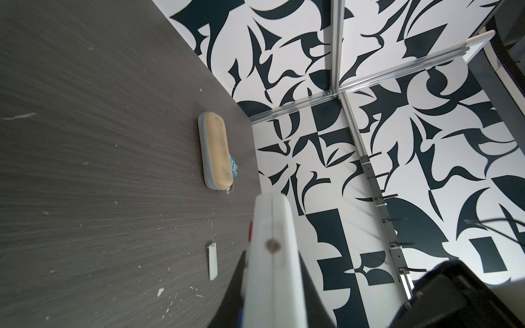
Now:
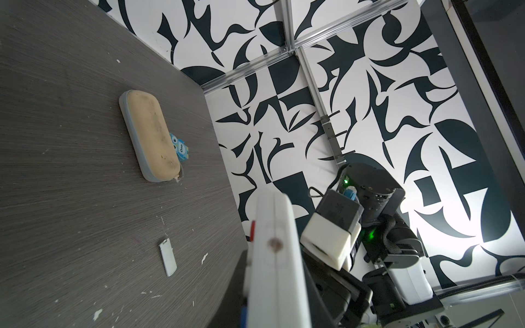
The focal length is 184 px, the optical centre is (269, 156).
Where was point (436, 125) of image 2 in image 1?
[494, 180]
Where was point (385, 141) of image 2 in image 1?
[431, 189]
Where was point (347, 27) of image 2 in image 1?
[390, 78]
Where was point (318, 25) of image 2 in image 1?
[362, 75]
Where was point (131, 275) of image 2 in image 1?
[186, 267]
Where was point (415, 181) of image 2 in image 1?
[471, 240]
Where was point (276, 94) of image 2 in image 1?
[317, 131]
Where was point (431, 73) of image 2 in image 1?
[484, 126]
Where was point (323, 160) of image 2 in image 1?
[360, 200]
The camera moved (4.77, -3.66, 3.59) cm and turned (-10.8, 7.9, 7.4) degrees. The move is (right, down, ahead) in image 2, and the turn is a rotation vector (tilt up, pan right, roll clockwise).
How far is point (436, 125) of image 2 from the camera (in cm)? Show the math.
Match in image 1: (494, 180)
Lens distortion: small
With the camera's turn undone = (494, 180) rotated by (10.8, -7.9, -7.4) degrees = (440, 120)
Shift in y = 120 − 125 = -5 px, too small to triangulate
Estimated depth ≈ 68.6 cm
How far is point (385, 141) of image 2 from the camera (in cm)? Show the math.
Match in image 1: (431, 189)
Lens distortion: small
With the camera's turn undone = (431, 189) rotated by (10.8, -7.9, -7.4) degrees = (390, 135)
Shift in y = 135 − 141 = -6 px, too small to triangulate
Estimated depth ≈ 71.6 cm
